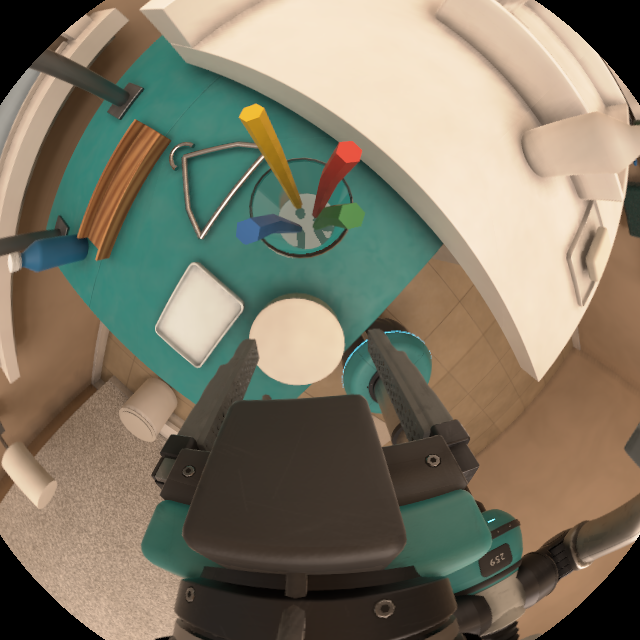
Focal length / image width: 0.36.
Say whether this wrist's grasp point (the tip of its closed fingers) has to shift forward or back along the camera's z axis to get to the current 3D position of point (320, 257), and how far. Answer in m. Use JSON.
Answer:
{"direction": "forward", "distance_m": 0.125}

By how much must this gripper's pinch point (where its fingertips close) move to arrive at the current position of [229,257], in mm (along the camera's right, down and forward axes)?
(-116, -102, 120)

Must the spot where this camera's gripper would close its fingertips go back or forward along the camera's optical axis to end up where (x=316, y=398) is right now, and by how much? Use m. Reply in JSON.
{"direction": "back", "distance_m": 0.119}

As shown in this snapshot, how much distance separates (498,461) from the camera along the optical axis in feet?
4.603

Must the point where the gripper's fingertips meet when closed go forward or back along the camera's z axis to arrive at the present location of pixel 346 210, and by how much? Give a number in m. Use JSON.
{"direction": "back", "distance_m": 0.094}

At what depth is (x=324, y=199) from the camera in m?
0.132

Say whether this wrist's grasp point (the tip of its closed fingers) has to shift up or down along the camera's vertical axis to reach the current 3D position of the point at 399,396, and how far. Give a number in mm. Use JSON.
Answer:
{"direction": "down", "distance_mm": 17}

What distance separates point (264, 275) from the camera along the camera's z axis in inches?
11.73

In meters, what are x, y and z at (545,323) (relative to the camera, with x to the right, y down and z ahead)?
(0.364, 0.006, 0.249)

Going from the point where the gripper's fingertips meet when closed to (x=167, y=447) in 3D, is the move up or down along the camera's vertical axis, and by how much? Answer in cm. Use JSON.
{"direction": "down", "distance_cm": 2.9}

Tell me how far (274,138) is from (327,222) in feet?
0.153

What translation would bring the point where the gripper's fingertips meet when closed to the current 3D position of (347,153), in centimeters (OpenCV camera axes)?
(1.5, -7.6, -10.1)

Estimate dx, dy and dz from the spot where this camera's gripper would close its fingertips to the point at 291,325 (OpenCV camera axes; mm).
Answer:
(-29, -11, 113)

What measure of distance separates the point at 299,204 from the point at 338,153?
0.160 metres

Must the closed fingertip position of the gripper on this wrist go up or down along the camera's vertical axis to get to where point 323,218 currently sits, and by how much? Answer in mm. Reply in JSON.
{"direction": "up", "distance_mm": 64}

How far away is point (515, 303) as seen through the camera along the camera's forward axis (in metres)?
0.236

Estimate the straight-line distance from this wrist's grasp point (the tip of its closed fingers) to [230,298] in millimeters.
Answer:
186

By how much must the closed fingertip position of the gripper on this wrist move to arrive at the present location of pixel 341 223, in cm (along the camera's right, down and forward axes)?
(1.3, -5.2, -9.0)

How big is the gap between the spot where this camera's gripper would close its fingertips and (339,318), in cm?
15.8

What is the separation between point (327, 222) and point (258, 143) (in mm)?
49
